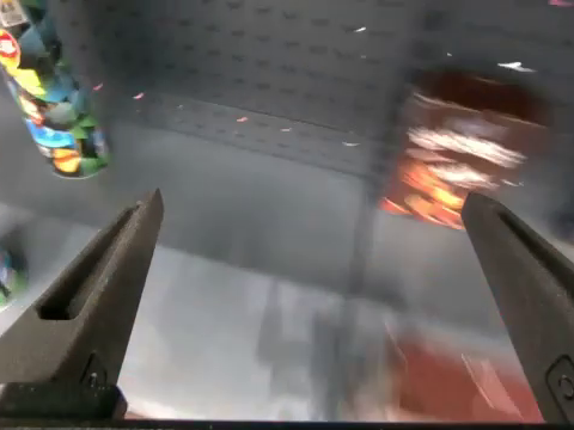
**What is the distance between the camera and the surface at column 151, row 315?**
It's roughly 37.1 cm from the lens.

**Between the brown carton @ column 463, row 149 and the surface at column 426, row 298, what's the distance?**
Looks like 15.6 cm.

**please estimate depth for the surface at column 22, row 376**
The surface at column 22, row 376 sits about 6.4 cm away.

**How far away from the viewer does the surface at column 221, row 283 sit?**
39.9 cm or so.

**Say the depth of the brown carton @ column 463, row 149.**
Its depth is about 37.5 cm.

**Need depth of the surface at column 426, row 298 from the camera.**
I'd say 41.2 cm.

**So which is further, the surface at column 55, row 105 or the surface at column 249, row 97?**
The surface at column 249, row 97 is farther.

